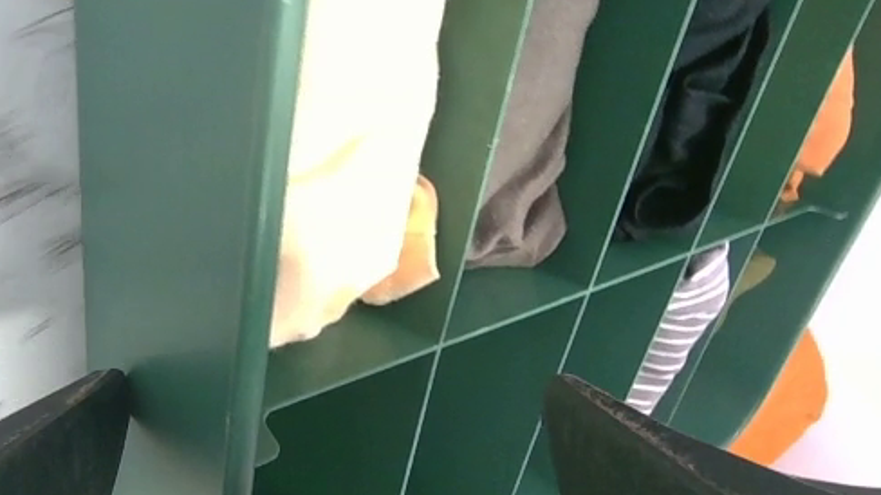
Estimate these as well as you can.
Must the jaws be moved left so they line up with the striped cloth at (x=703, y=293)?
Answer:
nope
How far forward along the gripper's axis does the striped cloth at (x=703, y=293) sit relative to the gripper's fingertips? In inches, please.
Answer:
around 3.3 inches
